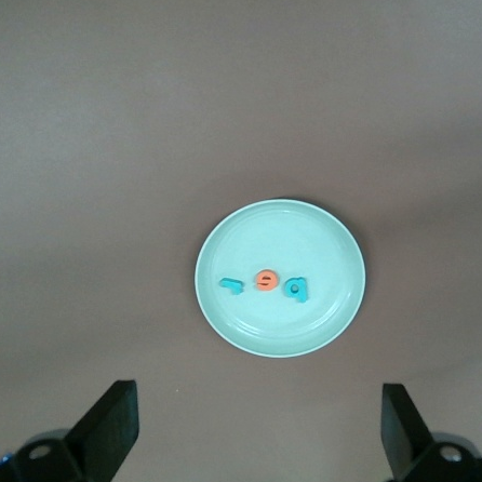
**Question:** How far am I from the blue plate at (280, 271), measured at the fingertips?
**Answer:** 34.3 centimeters

